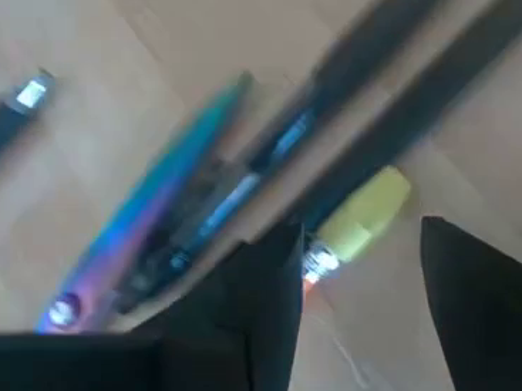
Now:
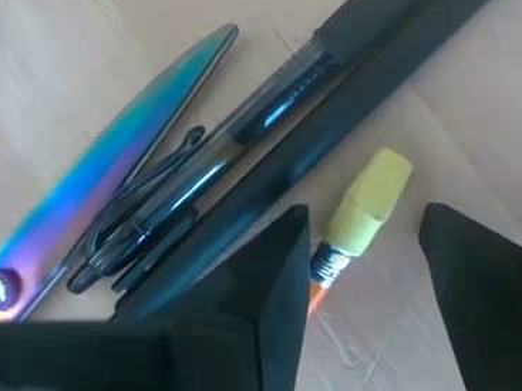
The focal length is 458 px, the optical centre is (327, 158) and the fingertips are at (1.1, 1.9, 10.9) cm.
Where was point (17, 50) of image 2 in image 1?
[91, 113]
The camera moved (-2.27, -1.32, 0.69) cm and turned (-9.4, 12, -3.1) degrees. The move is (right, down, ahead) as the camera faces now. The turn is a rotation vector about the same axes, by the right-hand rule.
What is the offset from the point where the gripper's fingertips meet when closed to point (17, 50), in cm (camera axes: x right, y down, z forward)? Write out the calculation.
Match in image 1: (91, 113)
Lens distortion: small
Corrected for the turn = (91, 113) rotated by (9.4, -12, 3.1) degrees = (-54, 4)
Parallax in x = -54 − 17 = -71 px
Pixels from centre = -54 − 327 = -381 px
Depth = (focal length × move right − pixels from centre × move ahead) / parallax = (458 × (-2.27) − (-381) × 0.69) / (-71) = (-1039.66 − (-262.89)) / (-71) = -776.77 / (-71) = 10.9 cm
Right of the camera = (x − centre x) × depth / focal length = (17 − 327) × 10.9 / 458 = -7.4 cm
Down from the camera = (y − centre y) × depth / focal length = (50 − 158) × 10.9 / 458 = -2.6 cm
From the fingertips = (right, down, depth) − fingertips = (-7.4, -2.6, 10.9) − (1.1, 1.9, 10.9) = (-8.5, -4.5, 0.0) cm
Is that point where the fingertips would close? no
